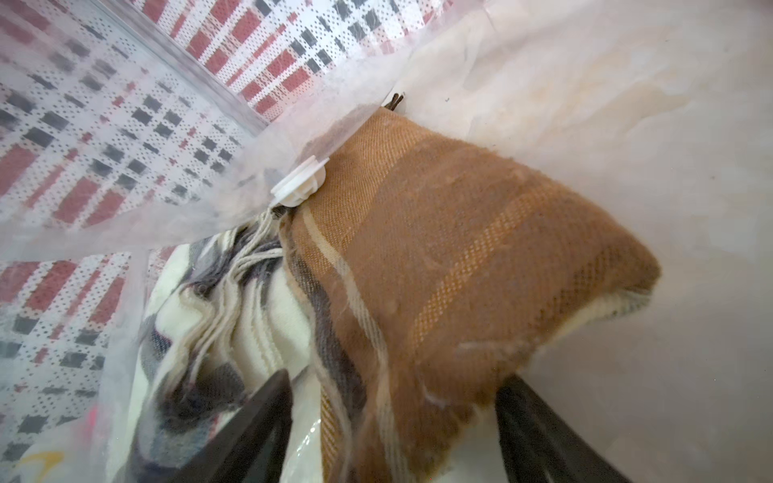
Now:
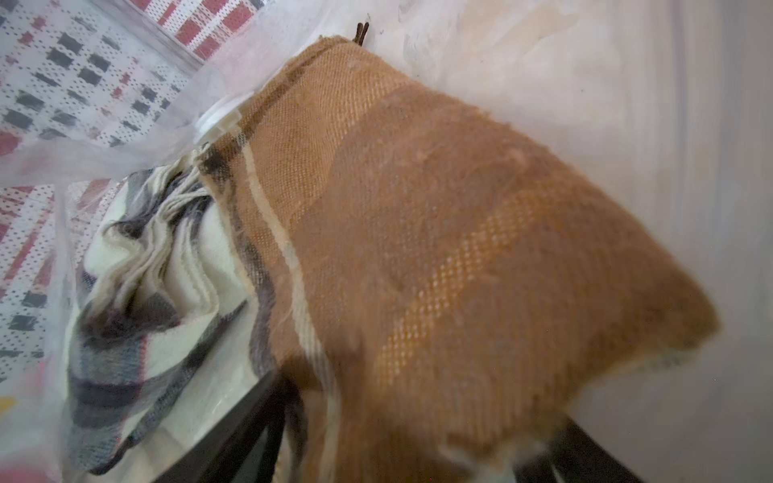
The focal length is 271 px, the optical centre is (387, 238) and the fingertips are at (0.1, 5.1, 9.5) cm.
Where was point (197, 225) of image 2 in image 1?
[267, 288]
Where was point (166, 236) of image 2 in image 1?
[237, 299]
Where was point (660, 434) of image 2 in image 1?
out of view
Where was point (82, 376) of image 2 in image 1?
[148, 457]
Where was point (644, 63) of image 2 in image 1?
out of view
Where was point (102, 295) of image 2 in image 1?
[178, 365]
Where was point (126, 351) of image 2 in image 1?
[197, 434]
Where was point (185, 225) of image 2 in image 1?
[254, 287]
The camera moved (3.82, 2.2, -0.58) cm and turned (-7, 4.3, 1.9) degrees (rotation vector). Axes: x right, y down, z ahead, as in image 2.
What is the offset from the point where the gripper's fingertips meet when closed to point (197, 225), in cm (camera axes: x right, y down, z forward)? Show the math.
Match in image 1: (267, 288)
Lens distortion: small
Corrected for the turn = (267, 288) rotated by (7, -4.3, -1.9) degrees = (245, 260)
Parallax in x = 245 - 197 = 48 px
Pixels from centre = 245 - 387 = -142 px
Depth = (focal length · move right - pixels from centre · move ahead) / parallax = (271 · 3.82 - (-142) · (-0.58)) / 48 = (1035.22 - 82.36) / 48 = 952.86 / 48 = 19.9 cm
Right of the camera = (x - centre x) · depth / focal length = (197 - 387) · 19.9 / 271 = -14.0 cm
Down from the camera = (y - centre y) · depth / focal length = (225 - 238) · 19.9 / 271 = -1.0 cm
From the fingertips = (right, down, depth) - fingertips = (-14.0, -1.0, 19.9) - (0.1, 5.1, 9.5) = (-14.1, -6.1, 10.4) cm
Between the fingers? no
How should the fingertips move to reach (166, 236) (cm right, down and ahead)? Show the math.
Match in image 1: (237, 299)
Lens distortion: small
Corrected for the turn = (237, 299) rotated by (7, -4.3, -1.9) degrees = (214, 272)
Parallax in x = 214 - 166 = 48 px
Pixels from centre = 214 - 387 = -173 px
Depth = (focal length · move right - pixels from centre · move ahead) / parallax = (271 · 3.82 - (-173) · (-0.58)) / 48 = (1035.22 - 100.34) / 48 = 934.88 / 48 = 19.5 cm
Right of the camera = (x - centre x) · depth / focal length = (166 - 387) · 19.5 / 271 = -15.9 cm
Down from the camera = (y - centre y) · depth / focal length = (236 - 238) · 19.5 / 271 = -0.1 cm
From the fingertips = (right, down, depth) - fingertips = (-15.9, -0.1, 19.5) - (0.1, 5.1, 9.5) = (-16.0, -5.2, 10.0) cm
Between the fingers? no
